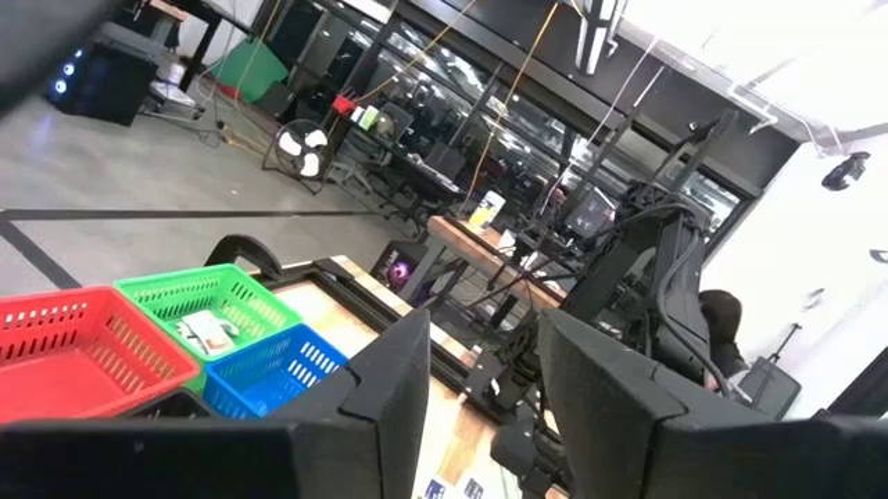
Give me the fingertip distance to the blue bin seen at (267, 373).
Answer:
42.7 cm
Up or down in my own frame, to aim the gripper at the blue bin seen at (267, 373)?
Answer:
down
